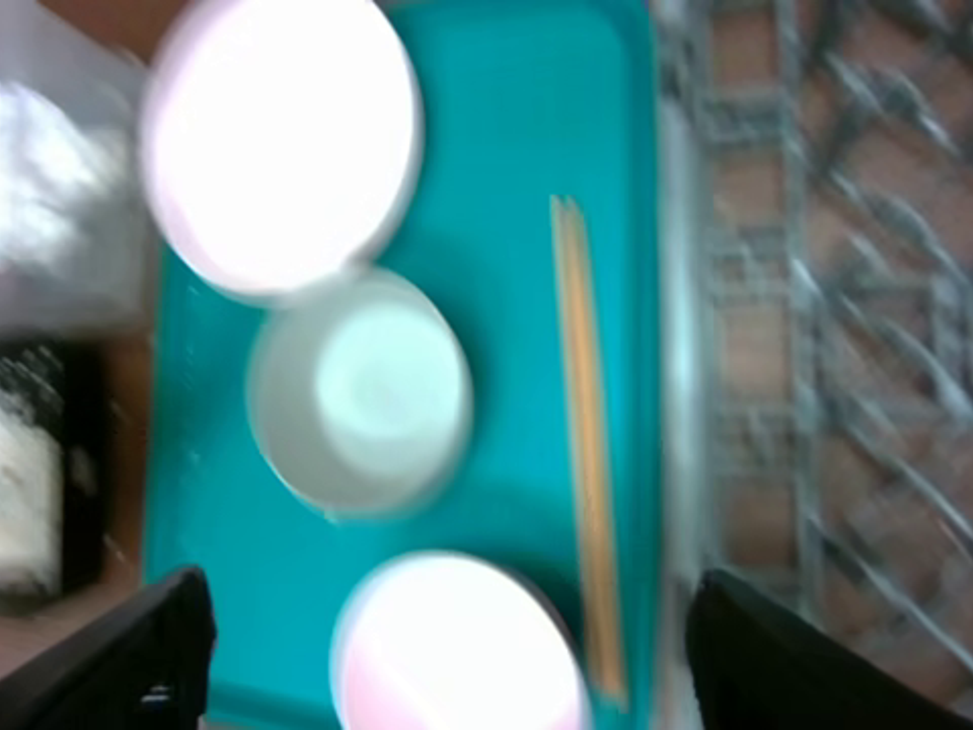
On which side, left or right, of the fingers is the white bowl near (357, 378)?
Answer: left
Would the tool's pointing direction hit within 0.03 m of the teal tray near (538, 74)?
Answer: no
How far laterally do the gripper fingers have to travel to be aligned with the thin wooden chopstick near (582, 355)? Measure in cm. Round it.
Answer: right: 6 cm
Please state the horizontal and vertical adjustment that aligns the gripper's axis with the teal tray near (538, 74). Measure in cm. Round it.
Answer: right: 5 cm and up: 7 cm
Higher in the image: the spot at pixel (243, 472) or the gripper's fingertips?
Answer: the spot at pixel (243, 472)
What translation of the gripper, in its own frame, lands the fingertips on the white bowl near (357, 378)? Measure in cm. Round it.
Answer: left: 5 cm, down: 9 cm and forward: 26 cm
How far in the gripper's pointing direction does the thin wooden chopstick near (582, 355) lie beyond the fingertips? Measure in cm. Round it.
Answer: approx. 23 cm
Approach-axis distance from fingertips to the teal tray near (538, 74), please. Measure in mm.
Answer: approx. 305 mm
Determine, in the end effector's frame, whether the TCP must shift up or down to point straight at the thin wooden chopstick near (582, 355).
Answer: down
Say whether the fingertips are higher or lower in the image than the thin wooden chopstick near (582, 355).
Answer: lower
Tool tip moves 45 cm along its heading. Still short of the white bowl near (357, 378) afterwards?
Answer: no
